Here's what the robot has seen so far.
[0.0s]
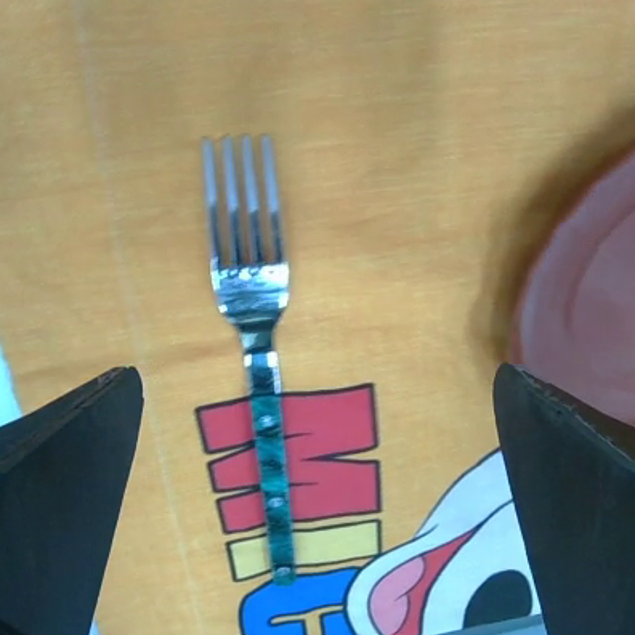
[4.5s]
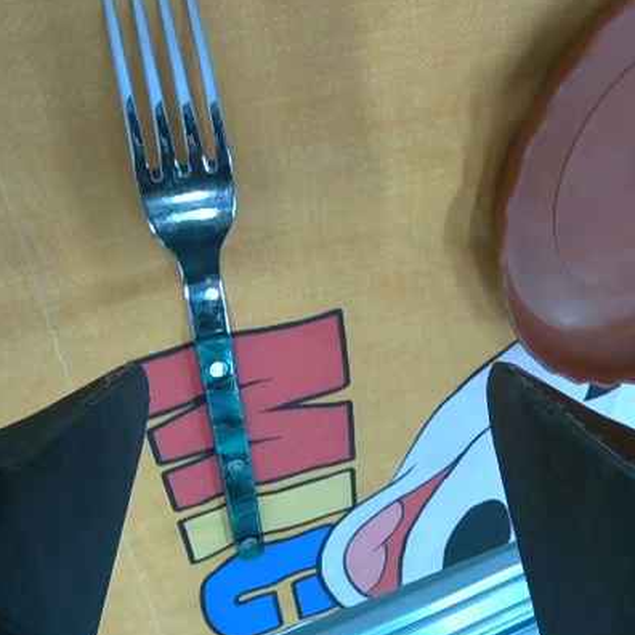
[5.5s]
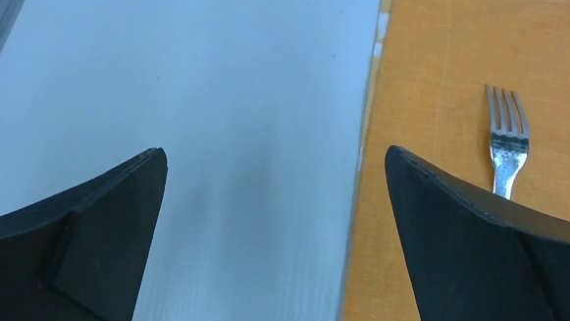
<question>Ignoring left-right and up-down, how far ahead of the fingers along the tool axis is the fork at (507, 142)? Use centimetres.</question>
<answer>7.0 centimetres</answer>
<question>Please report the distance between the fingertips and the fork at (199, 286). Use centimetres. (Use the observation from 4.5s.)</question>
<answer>5.4 centimetres</answer>
